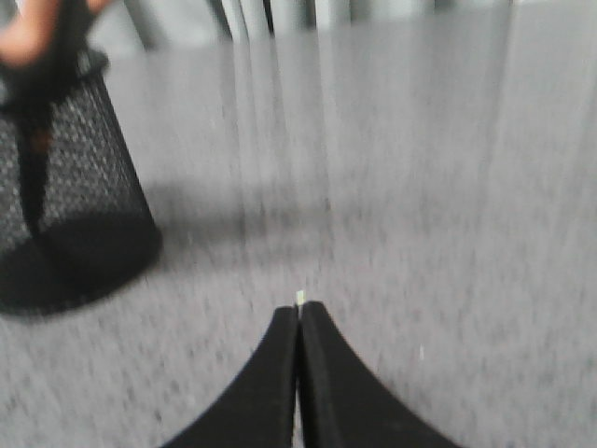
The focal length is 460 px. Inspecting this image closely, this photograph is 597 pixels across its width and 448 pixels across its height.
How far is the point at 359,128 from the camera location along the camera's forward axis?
328 mm

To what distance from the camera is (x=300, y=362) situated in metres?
0.093

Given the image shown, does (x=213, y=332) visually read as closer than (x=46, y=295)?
Yes

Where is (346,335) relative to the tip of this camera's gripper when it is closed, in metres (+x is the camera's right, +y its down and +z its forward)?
(0.016, 0.014, 0.056)

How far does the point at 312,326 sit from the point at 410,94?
312 mm

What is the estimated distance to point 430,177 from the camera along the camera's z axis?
0.260 metres

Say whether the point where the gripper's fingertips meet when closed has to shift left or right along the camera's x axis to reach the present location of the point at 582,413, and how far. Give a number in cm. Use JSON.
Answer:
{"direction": "right", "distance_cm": 8.5}

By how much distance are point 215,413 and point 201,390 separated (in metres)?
0.097

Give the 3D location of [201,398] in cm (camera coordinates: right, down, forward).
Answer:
(-3.5, 6.3, 15.7)

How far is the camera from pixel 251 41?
23.24 inches

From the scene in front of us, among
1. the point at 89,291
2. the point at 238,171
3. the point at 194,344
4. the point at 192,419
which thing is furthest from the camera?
the point at 238,171

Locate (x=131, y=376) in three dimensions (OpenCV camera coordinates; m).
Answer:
(-0.062, 0.059, 0.167)

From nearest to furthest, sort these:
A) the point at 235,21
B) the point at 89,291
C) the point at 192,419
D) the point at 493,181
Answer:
the point at 192,419 < the point at 89,291 < the point at 493,181 < the point at 235,21

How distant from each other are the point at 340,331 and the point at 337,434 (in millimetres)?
114

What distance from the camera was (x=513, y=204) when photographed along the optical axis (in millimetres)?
230

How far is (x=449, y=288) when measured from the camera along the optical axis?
7.39 inches

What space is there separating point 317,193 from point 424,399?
135 mm

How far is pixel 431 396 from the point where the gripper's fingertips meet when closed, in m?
0.059

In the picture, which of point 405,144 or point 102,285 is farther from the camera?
point 405,144

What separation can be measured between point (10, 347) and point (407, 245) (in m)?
0.172

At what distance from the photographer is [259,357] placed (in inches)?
3.41

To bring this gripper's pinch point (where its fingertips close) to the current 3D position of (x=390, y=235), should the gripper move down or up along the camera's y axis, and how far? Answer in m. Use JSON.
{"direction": "up", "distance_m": 0.021}

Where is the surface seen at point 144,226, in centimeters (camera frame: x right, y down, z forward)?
(-8.5, 0.7, 24.6)

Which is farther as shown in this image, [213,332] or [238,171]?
[238,171]

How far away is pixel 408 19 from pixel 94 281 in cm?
54.6

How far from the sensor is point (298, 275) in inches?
7.98

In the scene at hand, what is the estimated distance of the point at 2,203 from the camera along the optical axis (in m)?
0.200
